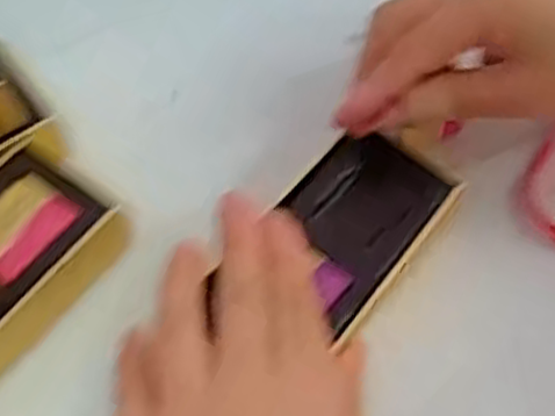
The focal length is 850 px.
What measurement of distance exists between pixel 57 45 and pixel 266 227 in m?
0.169

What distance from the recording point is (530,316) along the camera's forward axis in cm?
34.8

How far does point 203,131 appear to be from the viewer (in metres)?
0.398

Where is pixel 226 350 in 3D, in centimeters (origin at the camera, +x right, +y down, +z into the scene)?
(-1.7, 5.0, 30.5)

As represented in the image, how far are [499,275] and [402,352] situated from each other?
0.178 ft

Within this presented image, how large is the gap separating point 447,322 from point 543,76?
0.108 m

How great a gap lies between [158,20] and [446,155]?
0.542 ft

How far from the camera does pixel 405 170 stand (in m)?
0.352

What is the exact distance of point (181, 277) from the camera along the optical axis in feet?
1.094

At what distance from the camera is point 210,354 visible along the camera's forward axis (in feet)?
0.995

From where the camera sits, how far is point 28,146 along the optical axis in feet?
1.204

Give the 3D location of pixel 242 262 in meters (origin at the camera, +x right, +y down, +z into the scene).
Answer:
(-0.013, 0.020, 0.330)

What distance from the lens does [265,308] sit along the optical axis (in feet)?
1.038

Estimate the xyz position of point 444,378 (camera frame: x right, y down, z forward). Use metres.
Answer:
(0.067, 0.068, 0.339)

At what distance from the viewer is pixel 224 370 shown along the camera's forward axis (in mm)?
299

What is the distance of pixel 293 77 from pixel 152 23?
0.081 metres

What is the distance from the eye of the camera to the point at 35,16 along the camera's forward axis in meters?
0.441

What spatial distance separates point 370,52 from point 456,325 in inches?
4.64
